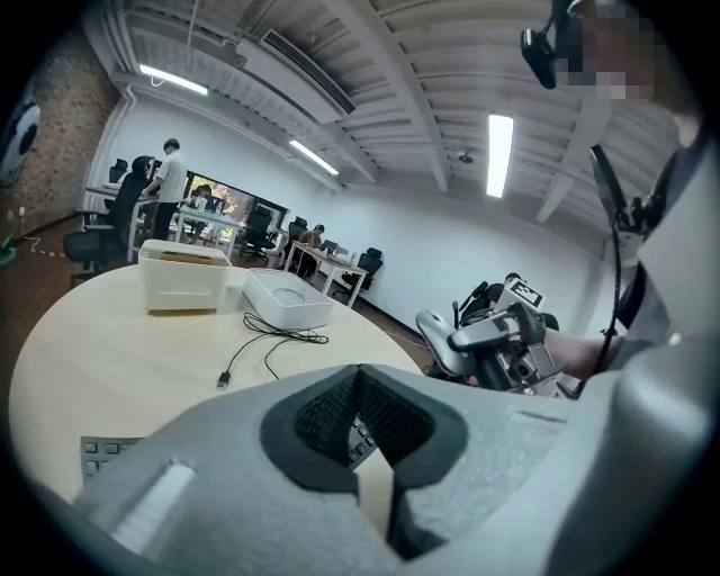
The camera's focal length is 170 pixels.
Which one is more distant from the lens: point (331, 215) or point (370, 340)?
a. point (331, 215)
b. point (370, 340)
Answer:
a
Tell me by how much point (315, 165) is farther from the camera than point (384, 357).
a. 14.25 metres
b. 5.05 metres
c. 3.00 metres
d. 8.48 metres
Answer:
c
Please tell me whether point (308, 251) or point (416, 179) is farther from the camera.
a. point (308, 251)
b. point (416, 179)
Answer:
b
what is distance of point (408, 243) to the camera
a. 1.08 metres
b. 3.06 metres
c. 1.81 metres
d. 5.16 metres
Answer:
b
